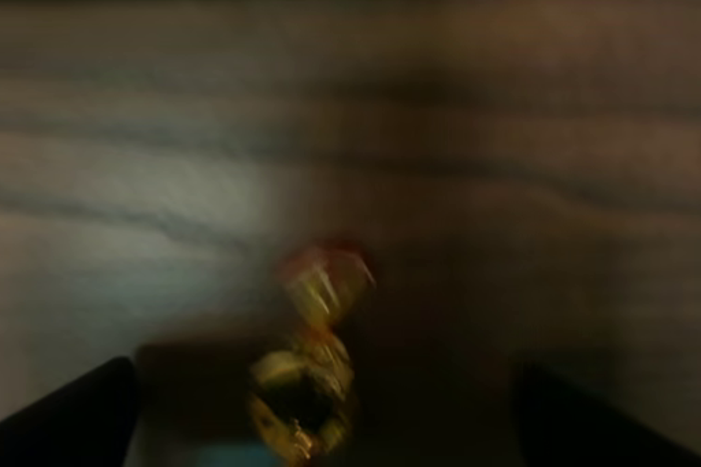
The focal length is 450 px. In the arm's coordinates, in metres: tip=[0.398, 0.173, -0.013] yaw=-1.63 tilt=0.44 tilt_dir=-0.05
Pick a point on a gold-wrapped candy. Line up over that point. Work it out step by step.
Gold-wrapped candy: at (304, 371)
Where the gripper would land: (331, 362)
Gap right in the image ≈ -0.006 m
Gap up in the image ≈ 0.003 m
Image right, in the arm's axes = (cos(yaw), sin(yaw)) = (cos(-1.63), sin(-1.63)) = (-0.059, -0.998)
Image up, in the arm's axes = (-sin(yaw), cos(yaw)) = (0.998, -0.059)
Move = gap right · image right + gap up · image up = -0.006 · (-0.059, -0.998) + 0.003 · (0.998, -0.059) = (0.003, 0.006) m
Goal = tip + move = (0.398, 0.173) + (0.003, 0.006) = (0.401, 0.179) m
Length of the move = √(0.003² + 0.006²) = 0.007 m
Lined up already (within 0.02 m)? 0.007 < 0.02, so yes
